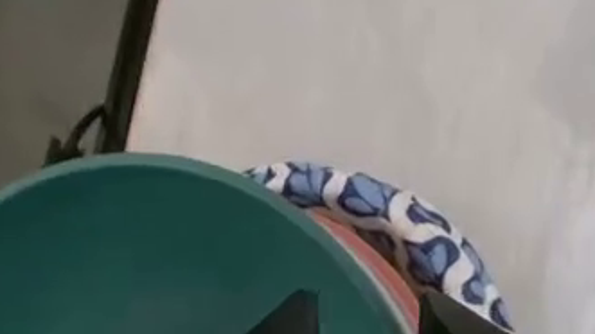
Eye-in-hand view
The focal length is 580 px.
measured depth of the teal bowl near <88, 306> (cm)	18
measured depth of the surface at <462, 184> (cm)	29
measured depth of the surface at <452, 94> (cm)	30
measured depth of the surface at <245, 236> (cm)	17
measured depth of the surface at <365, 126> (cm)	31
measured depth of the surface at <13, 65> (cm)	151
